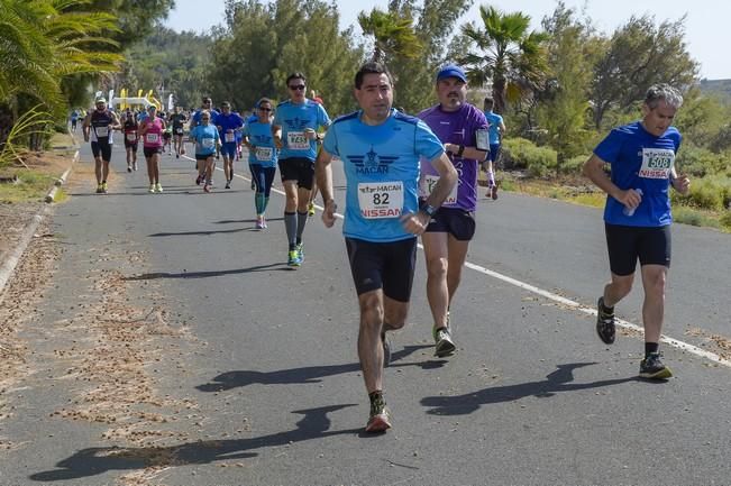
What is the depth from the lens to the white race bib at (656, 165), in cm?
648.4
